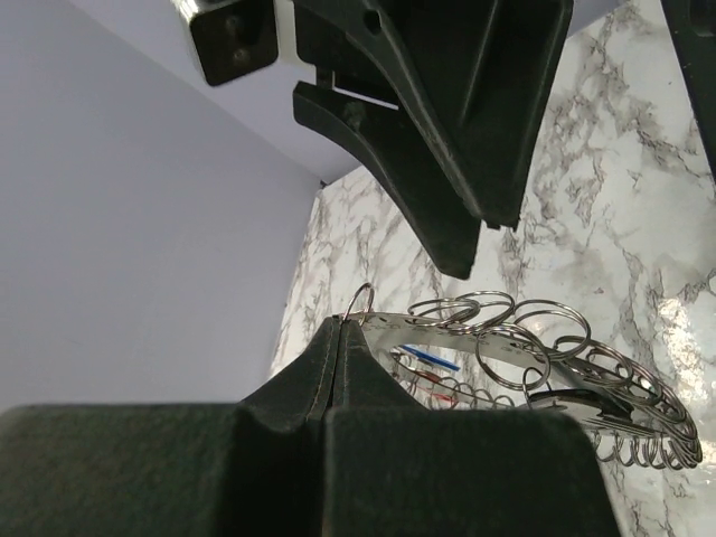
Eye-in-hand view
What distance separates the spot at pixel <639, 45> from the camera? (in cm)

52.6 centimetres

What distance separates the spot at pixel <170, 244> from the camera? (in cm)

76.7 centimetres

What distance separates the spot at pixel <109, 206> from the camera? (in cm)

70.8 centimetres

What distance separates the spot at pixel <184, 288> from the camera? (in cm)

76.4 centimetres

